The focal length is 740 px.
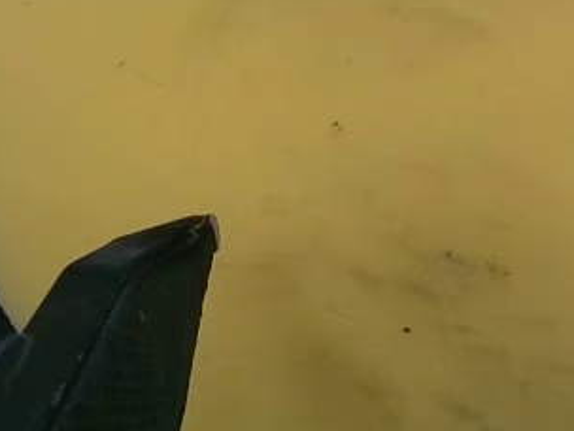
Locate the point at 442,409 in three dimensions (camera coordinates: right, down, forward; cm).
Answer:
(2.7, 3.3, 12.6)

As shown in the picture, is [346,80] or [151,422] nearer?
[151,422]

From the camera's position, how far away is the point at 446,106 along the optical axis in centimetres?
14.5

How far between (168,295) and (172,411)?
0.54 inches

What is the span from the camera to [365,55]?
14.9 cm

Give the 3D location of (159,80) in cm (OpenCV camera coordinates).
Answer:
(-2.5, -2.7, 15.0)

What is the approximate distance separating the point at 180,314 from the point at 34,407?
31 mm

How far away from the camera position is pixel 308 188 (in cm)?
14.2

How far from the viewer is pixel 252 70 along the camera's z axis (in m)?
0.15

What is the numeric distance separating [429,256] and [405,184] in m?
0.01

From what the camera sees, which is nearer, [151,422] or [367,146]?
[151,422]

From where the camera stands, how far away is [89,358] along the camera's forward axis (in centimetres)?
7.0

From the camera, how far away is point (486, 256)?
0.13m

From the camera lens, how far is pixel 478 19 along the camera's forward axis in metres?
0.15

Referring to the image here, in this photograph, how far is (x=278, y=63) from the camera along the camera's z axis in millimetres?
150

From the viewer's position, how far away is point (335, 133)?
0.14 meters

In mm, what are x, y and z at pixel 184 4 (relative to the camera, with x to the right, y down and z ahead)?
(-21, -43, 154)

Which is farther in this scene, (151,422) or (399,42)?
(399,42)
